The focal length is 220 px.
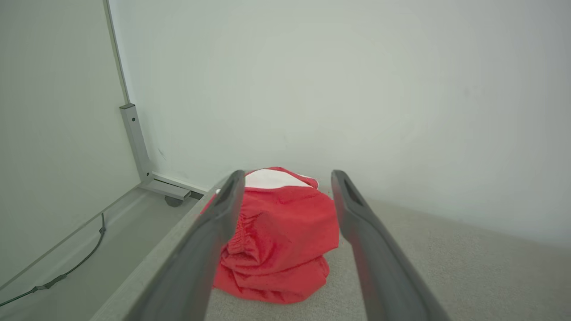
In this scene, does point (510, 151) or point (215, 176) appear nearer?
point (510, 151)

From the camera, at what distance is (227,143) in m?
0.664

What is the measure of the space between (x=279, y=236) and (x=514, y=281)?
1.198ft

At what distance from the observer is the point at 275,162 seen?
641 mm

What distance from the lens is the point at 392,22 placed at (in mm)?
414

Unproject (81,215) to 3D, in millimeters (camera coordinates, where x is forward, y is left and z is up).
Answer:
(580, 553, -166)

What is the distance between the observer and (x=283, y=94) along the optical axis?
544 millimetres

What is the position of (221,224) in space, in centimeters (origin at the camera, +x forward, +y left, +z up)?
(7.7, 2.2, -2.4)

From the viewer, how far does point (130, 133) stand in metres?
0.663

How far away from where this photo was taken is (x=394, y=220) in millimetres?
389

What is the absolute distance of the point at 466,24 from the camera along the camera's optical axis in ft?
1.244

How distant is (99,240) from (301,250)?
0.743 metres

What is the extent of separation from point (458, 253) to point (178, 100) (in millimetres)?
735

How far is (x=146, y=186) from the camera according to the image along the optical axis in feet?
2.578

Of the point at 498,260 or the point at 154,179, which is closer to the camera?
the point at 498,260

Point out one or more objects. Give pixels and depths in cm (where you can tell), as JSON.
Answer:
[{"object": "thin dark cord", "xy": [64, 276]}, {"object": "dark caster", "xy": [171, 200], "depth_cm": 80.8}]

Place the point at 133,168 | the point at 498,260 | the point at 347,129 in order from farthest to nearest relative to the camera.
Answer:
1. the point at 133,168
2. the point at 347,129
3. the point at 498,260
